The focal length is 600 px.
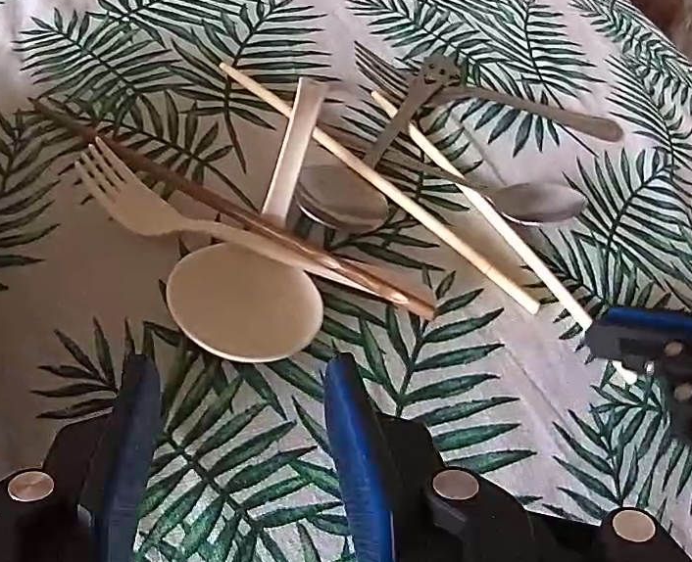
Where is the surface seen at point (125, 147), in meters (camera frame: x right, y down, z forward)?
(-0.094, -0.057, 0.242)

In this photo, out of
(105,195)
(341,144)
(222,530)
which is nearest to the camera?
(222,530)

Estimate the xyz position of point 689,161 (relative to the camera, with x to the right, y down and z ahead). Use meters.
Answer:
(0.233, -0.072, 0.352)

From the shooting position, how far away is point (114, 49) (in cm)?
28.6

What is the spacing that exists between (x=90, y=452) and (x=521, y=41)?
0.382 metres

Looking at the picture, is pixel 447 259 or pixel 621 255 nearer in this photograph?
pixel 447 259

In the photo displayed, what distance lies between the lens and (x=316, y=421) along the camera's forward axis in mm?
207

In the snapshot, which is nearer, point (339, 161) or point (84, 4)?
point (339, 161)

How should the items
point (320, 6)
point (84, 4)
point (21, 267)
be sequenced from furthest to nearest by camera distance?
point (320, 6), point (84, 4), point (21, 267)

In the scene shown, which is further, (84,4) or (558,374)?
(84,4)

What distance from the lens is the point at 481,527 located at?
0.251 feet

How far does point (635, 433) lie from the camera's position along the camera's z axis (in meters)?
0.233

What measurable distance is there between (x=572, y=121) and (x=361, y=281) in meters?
0.200

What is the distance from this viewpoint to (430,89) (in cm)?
31.8

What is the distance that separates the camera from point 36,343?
196 mm

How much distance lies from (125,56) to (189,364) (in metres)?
0.179

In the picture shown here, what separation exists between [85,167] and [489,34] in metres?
0.274

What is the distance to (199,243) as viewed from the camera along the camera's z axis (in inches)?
9.25

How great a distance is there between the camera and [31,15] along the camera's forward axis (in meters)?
0.292

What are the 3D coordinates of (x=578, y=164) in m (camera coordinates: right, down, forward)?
(0.133, -0.062, 0.318)

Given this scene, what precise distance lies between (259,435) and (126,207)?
0.108 m

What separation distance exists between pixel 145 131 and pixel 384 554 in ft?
0.763

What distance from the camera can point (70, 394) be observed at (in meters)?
0.189
